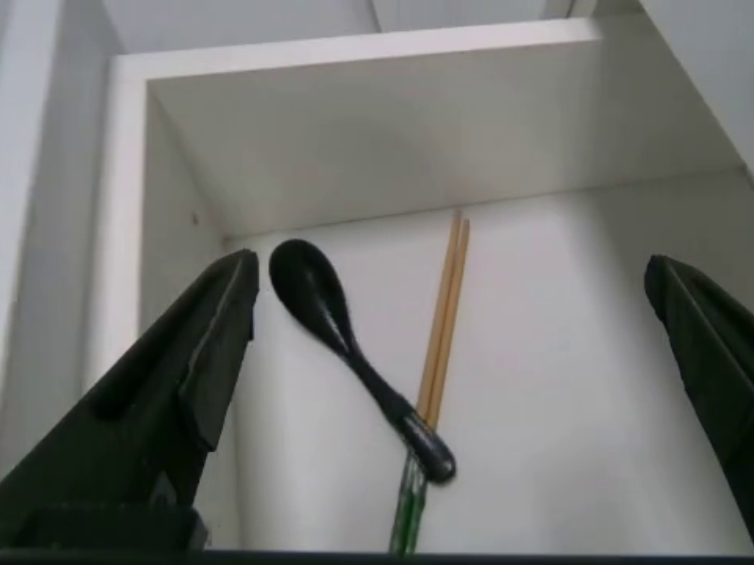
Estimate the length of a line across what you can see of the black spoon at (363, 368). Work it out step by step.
True size ≈ 17.5 cm
Endpoints: (280, 244), (439, 482)
Size in the image = sqrt((439 - 280)^2 + (482 - 244)^2) = 286 px
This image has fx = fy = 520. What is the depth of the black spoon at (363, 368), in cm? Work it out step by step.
Distance from the camera = focal length * true size / size in the image = 520 * 17.5 / 286 = 31.8 cm
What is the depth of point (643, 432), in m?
0.314
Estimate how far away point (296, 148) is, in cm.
30.4
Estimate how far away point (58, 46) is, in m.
0.200
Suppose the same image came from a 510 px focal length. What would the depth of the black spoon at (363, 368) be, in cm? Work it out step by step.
Distance from the camera = focal length * true size / size in the image = 510 * 17.5 / 286 = 31.2 cm
